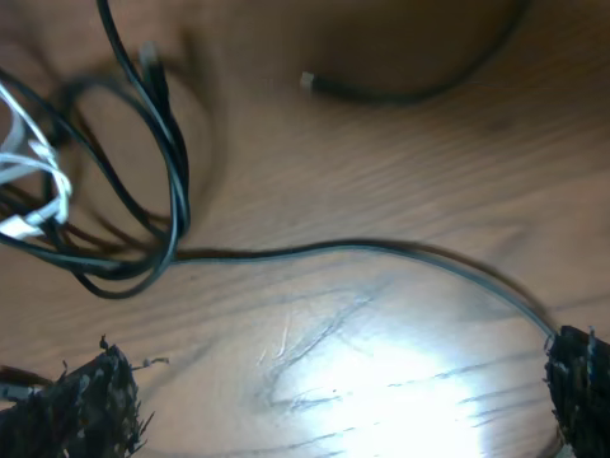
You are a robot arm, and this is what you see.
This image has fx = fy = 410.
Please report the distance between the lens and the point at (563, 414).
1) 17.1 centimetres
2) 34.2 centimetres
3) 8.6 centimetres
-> 3
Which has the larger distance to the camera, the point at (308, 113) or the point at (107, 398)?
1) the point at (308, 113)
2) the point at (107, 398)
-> 1
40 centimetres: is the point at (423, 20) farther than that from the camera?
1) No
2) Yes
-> 1
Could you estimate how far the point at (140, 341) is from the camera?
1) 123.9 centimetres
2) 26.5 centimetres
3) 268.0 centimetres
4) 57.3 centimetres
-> 2
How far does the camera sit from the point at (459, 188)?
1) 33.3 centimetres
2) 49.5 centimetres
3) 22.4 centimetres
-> 3
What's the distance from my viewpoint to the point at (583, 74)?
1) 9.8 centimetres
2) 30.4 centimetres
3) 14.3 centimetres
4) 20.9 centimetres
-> 4
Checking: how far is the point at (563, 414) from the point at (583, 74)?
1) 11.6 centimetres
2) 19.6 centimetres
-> 2
